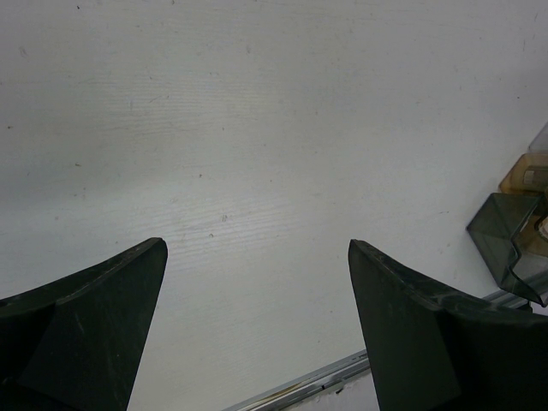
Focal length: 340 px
1. The surface at x=235, y=173 to the surface at x=408, y=369, how far? Answer in centimeters.
Around 24.2 cm.
2. how far away is the surface at x=72, y=217 from the surface at x=481, y=294
Answer in centimeters.
Around 56.6 cm.
3. Say which is more distant from the camera: the surface at x=481, y=294 or the surface at x=163, y=192.
The surface at x=481, y=294.
4. Which of the surface at x=235, y=173 and the surface at x=408, y=369 is at the front, depth-wise?
The surface at x=408, y=369.
